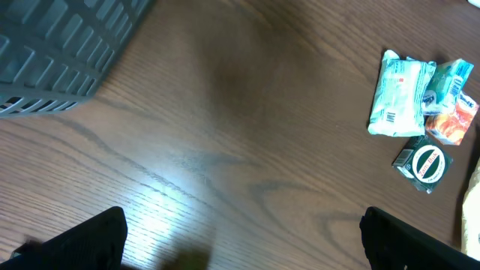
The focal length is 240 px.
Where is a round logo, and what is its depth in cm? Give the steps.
Position in the image: (429, 158)
Endpoints: (429, 145), (429, 183)
Apparent span = 183 − 145 = 38 px
Physical span ≈ 5.7 cm
Depth = focal length × physical span / apparent span = 240 × 5.7 / 38 = 36.0 cm
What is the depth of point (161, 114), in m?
0.32
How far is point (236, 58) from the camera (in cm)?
33.5
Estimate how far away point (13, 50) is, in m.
0.15
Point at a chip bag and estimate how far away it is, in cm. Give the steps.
Position in the image: (397, 121)
Endpoints: (395, 135), (409, 58)
Apparent span = √((409 − 395)² + (135 − 58)²) = 78 px
Physical span ≈ 11.1 cm
Depth = focal length × physical span / apparent span = 240 × 11.1 / 78 = 34.2 cm
